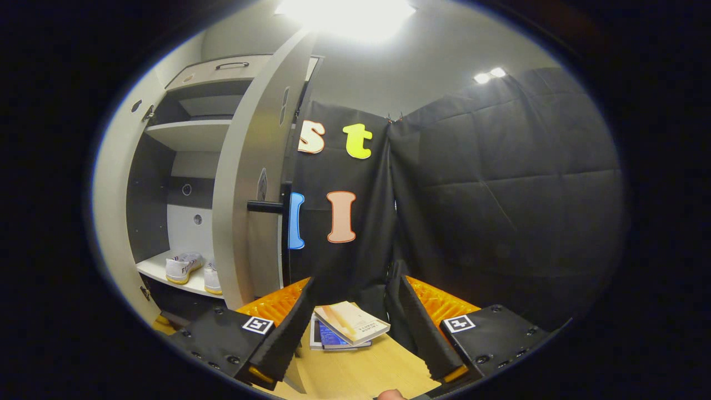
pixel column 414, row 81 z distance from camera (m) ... 0.91
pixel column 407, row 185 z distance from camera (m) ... 0.93
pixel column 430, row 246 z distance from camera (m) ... 0.79
